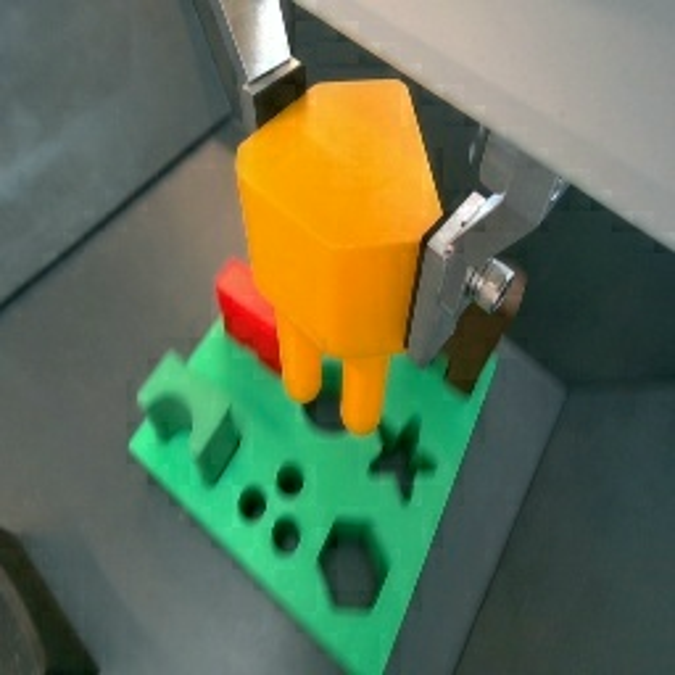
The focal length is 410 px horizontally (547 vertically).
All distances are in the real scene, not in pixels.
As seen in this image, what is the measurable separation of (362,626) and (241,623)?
104 mm

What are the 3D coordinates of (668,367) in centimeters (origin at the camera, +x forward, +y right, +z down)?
(34.9, 29.0, 2.0)

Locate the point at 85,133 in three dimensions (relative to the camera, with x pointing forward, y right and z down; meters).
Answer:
(0.466, -0.280, -0.175)

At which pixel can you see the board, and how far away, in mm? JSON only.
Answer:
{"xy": [330, 454], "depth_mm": 332}

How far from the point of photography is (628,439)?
34.4 centimetres

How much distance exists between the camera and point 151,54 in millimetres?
505

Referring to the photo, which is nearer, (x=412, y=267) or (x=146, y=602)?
(x=412, y=267)

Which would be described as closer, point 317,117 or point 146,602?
point 317,117

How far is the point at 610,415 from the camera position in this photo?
1.215 feet

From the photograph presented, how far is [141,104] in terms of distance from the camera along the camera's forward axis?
49.9 cm

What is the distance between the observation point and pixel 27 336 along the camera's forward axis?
41.7 cm

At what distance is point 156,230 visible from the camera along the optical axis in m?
0.480

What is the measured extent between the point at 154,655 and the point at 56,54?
1.544 ft

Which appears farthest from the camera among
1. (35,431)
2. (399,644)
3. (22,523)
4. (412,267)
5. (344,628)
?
(35,431)

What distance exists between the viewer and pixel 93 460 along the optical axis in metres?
0.370

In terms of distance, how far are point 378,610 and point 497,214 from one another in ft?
0.831

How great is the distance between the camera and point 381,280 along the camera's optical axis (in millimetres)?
121

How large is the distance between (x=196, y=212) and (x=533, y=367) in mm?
405
